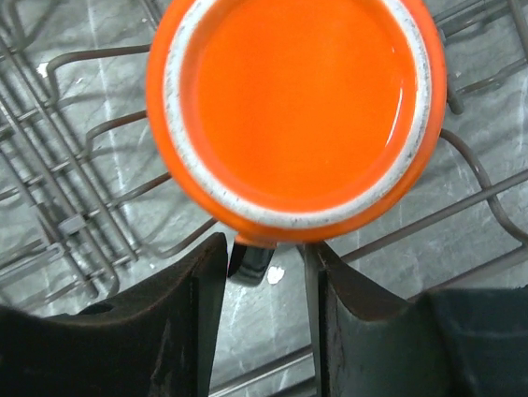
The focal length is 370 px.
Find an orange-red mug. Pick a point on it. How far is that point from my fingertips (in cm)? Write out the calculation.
Where the fingertips would meet: pixel (272, 240), depth ≈ 14.9 cm
Orange-red mug: pixel (296, 89), depth ≈ 10.4 cm
Forward = object depth − fingertip depth = 10.4 − 14.9 = -4.5 cm
Right of the fingertips ≈ 0.8 cm
Down from the fingertips ≈ -4.8 cm
Straight-line distance = √(forward² + right² + down²) = √((-4.5)² + 0.8² + (-4.8)²) = 6.6 cm
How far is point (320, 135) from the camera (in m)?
0.105
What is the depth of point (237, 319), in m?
0.215
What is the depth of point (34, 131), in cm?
18.8
